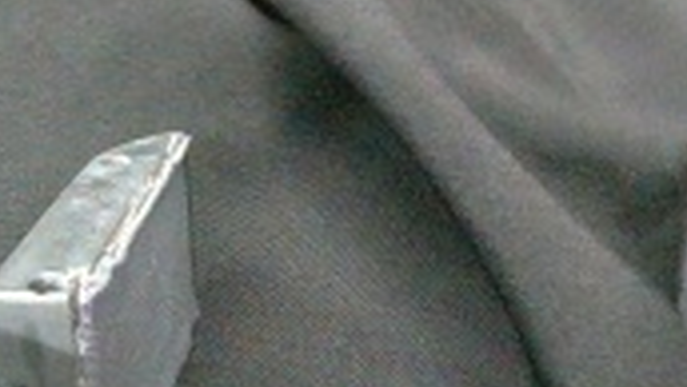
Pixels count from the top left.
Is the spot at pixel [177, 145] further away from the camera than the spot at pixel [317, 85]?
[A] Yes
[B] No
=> B
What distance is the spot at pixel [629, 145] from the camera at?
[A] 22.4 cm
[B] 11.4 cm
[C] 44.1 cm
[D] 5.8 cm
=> B
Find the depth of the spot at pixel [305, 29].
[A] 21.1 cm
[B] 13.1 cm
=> B
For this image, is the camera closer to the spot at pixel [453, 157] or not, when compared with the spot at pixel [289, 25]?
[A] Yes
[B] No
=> A
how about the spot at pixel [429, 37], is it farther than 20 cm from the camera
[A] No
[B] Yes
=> A
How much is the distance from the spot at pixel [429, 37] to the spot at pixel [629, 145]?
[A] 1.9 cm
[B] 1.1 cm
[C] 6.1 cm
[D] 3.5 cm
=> D
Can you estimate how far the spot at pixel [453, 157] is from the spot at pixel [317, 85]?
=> 2.8 cm
